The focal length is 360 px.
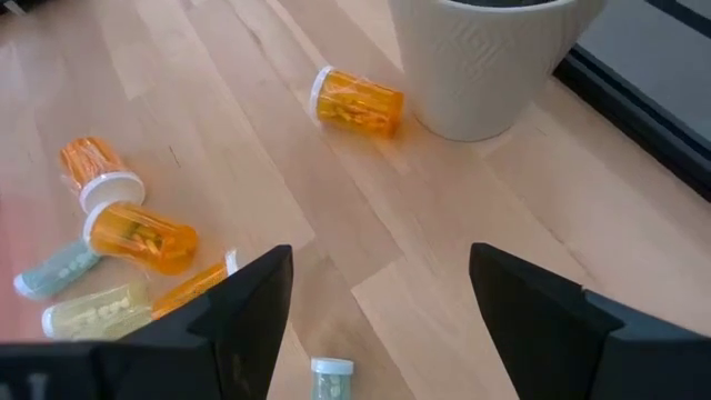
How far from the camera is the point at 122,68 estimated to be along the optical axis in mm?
384

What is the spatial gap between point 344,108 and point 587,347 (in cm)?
25.0

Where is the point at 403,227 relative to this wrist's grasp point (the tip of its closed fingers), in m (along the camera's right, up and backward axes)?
(0.024, -0.002, -0.159)

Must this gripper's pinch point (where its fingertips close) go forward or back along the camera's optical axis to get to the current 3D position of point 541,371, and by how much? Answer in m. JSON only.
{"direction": "back", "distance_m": 0.036}

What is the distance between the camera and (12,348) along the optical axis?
0.112ft

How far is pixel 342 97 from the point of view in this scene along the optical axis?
28.0 cm

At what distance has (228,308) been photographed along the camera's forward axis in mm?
66

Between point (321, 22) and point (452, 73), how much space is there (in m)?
0.208

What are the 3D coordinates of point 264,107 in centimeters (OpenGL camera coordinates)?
(-8.6, 8.6, -33.3)

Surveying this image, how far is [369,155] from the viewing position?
297 mm

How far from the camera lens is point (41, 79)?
0.396 m

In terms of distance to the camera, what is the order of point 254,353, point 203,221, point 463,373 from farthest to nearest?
point 203,221 → point 463,373 → point 254,353

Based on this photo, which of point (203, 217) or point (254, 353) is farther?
point (203, 217)

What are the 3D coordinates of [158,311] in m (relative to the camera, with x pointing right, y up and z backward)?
(-0.131, -0.074, -0.233)

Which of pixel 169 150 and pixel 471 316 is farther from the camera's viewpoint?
pixel 169 150

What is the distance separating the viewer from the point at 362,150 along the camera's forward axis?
300mm

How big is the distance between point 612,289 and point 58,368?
0.281 meters

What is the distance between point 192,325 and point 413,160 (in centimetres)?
24.6

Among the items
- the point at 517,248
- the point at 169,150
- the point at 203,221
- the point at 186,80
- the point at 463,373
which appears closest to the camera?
the point at 463,373

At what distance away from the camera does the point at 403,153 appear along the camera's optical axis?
29.3cm

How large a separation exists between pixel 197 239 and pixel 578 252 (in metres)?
0.282

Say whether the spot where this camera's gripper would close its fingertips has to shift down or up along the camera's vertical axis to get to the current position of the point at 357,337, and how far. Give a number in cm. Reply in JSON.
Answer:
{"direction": "down", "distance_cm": 7.5}

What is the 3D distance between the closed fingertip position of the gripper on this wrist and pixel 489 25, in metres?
0.129

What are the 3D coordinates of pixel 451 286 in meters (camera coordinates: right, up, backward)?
(0.065, -0.060, -0.247)

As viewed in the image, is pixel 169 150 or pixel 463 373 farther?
pixel 169 150

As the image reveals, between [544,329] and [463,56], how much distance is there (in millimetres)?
164

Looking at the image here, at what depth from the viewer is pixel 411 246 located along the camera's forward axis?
0.262 m
